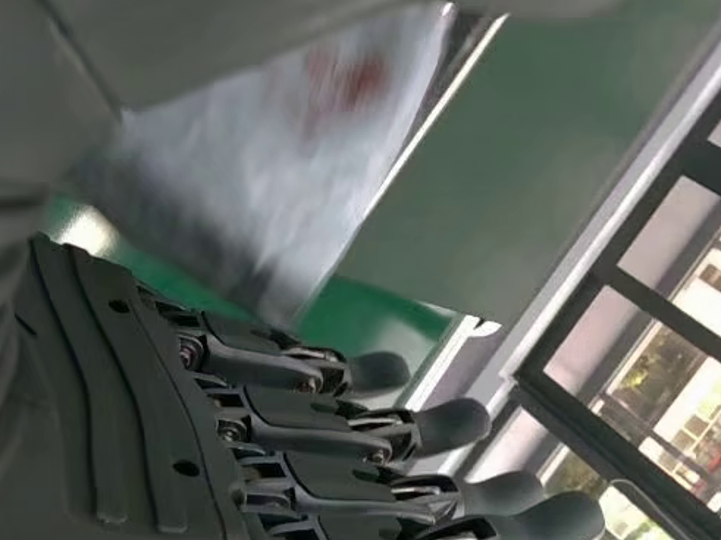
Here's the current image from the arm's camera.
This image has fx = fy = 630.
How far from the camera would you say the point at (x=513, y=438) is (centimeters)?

About 273.9 centimeters from the camera.

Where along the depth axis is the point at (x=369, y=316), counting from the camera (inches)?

Estimated at 24.7 inches.

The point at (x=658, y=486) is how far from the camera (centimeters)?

It's roughly 230.1 centimeters from the lens.

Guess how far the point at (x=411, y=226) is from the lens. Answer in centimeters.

The camera is 48.6 centimeters from the point at (x=411, y=226).

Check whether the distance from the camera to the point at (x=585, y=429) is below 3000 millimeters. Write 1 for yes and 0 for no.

1

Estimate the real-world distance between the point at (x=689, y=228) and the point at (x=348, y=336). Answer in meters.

Somewhere around 2.275 meters.

